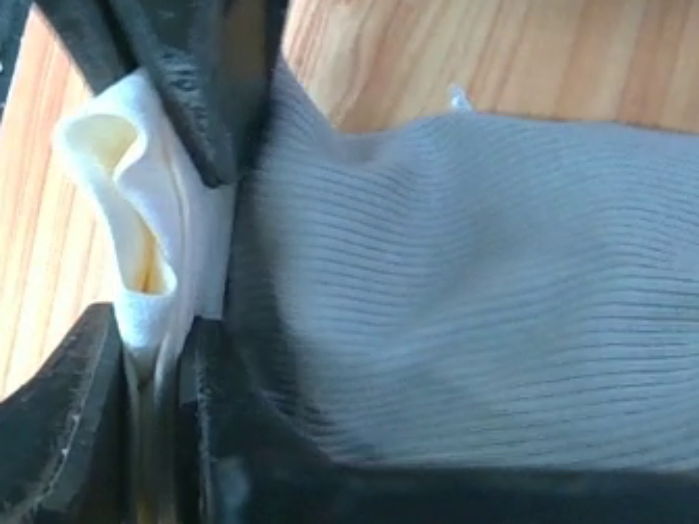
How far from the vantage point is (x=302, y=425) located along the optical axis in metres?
0.137

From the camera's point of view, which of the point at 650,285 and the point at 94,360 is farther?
the point at 650,285

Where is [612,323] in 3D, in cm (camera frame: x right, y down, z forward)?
(3.6, 0.9, 13.4)

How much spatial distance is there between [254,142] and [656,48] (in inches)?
2.64

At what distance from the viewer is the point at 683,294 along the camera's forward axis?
134 mm

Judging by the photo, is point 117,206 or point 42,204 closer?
point 117,206

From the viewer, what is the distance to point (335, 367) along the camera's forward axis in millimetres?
138

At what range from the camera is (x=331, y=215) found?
14.1 centimetres

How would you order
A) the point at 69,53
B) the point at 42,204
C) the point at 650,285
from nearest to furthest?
the point at 69,53 → the point at 650,285 → the point at 42,204

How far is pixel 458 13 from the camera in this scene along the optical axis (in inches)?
6.38

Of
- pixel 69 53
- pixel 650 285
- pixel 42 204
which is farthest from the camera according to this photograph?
pixel 42 204

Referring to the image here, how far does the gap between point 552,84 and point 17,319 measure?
118mm

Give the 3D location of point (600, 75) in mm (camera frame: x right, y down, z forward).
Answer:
(40, -31, 155)

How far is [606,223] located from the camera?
0.462 ft

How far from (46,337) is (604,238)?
0.113m

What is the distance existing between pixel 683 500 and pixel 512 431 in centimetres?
9.8

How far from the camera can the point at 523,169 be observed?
14.7 centimetres

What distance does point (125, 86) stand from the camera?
108 millimetres

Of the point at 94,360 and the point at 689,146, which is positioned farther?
the point at 689,146

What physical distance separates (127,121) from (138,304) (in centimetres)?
2.4

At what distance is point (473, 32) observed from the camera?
6.35 inches

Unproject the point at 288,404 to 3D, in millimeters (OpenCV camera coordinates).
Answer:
(-10, 22, 137)

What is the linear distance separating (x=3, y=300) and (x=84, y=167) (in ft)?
0.301
